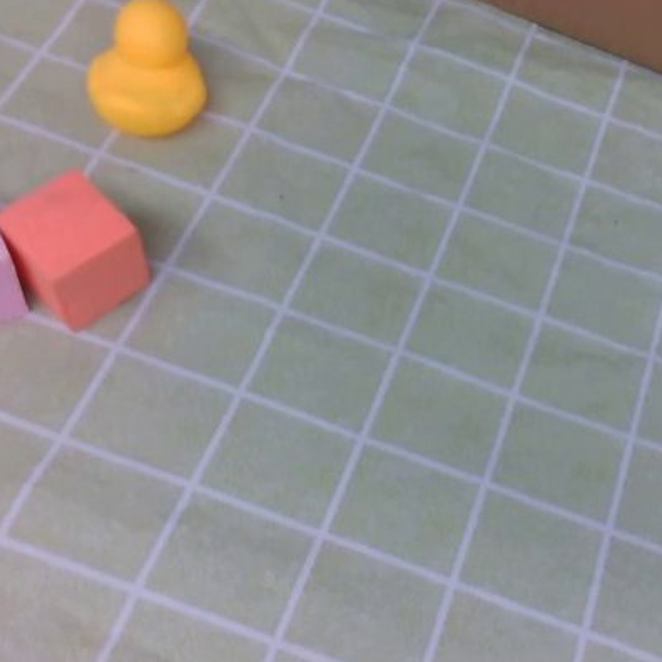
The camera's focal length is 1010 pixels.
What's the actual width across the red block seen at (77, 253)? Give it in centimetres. 4.5 centimetres
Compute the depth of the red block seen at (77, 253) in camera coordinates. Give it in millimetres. 347 millimetres
